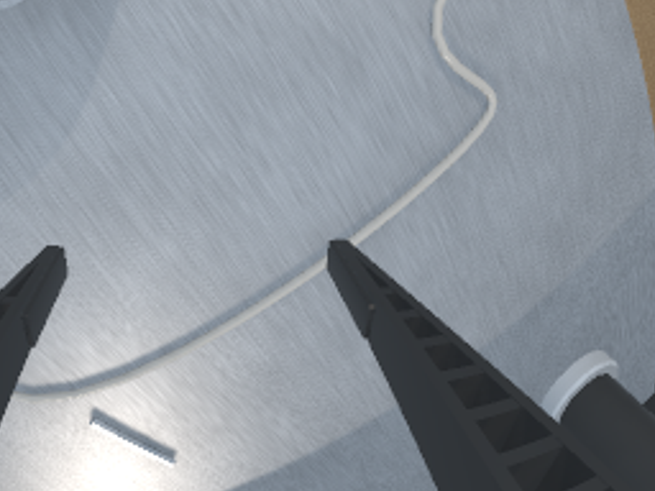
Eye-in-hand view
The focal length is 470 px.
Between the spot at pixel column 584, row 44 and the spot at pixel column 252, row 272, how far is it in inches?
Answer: 9.8
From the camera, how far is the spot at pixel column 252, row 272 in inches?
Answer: 9.7
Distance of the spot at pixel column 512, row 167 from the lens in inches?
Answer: 10.8
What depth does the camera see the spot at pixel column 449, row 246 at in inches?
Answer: 11.1
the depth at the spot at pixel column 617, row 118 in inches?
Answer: 11.5
